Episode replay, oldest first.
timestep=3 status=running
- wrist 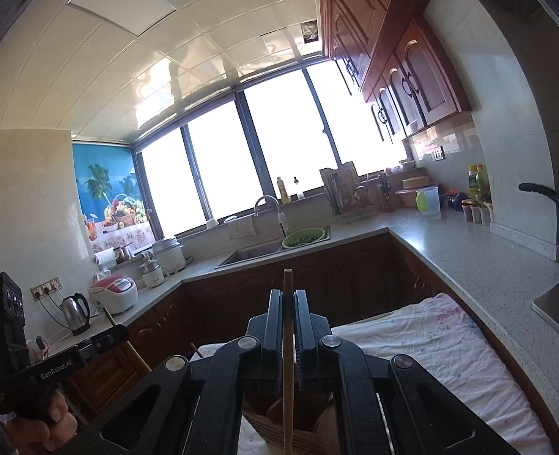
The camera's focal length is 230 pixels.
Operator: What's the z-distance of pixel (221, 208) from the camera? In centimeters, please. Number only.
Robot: 217
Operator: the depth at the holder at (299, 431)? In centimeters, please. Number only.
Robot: 20
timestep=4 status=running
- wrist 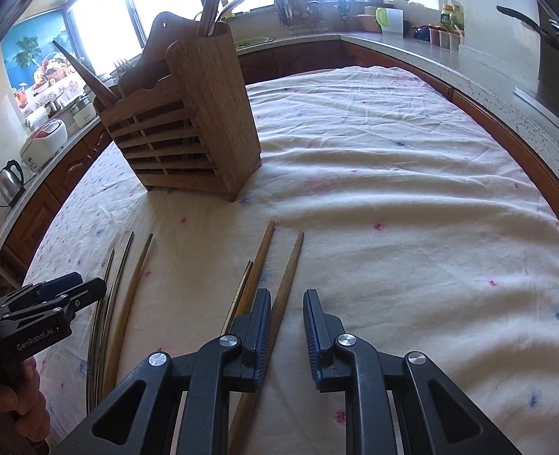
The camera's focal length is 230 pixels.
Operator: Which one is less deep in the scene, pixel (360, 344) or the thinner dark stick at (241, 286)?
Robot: pixel (360, 344)
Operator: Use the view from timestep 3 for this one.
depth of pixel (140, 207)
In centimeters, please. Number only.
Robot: 213
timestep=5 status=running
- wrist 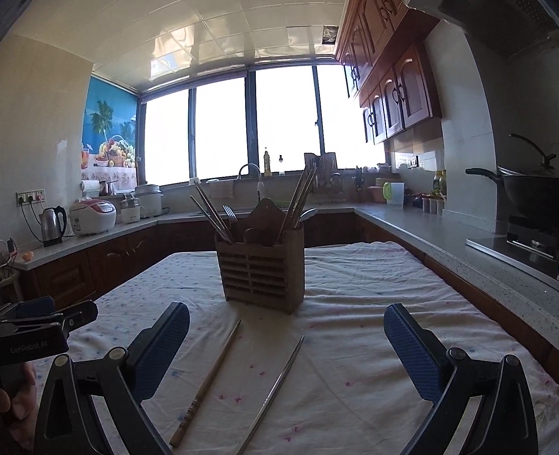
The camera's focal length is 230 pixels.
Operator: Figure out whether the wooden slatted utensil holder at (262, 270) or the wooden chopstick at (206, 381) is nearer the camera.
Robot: wooden chopstick
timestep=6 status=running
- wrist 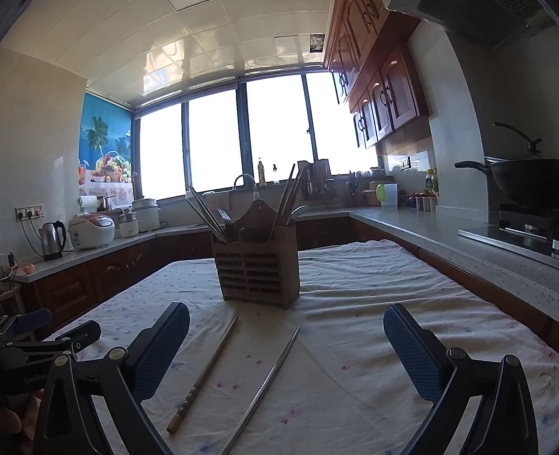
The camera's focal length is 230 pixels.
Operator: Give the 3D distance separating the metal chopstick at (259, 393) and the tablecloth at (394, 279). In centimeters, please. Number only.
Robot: 34
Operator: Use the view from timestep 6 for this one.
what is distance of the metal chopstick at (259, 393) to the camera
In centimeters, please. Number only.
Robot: 18
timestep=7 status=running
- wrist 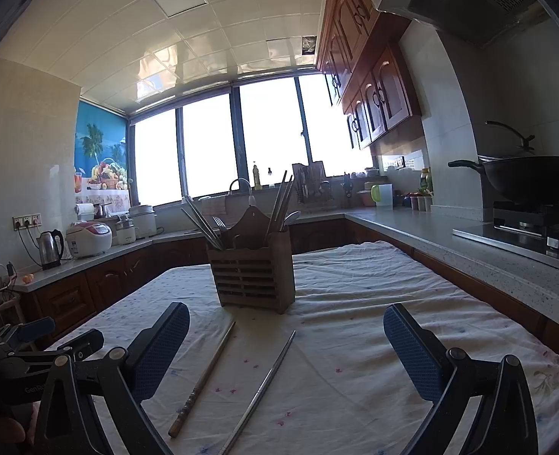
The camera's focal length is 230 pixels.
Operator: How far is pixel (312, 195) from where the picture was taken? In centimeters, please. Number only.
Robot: 180
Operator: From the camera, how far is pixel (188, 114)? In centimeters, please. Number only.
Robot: 218
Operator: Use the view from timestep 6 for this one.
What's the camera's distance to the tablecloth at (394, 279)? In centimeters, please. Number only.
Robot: 41
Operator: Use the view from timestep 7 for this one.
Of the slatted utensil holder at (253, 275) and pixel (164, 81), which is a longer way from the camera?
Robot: pixel (164, 81)
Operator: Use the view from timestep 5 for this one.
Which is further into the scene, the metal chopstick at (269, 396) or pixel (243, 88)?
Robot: pixel (243, 88)
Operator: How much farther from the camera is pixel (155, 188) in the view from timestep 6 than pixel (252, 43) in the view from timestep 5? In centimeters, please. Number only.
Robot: 70
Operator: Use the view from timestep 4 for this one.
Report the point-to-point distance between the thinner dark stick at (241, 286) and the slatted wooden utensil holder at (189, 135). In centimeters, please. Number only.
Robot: 11
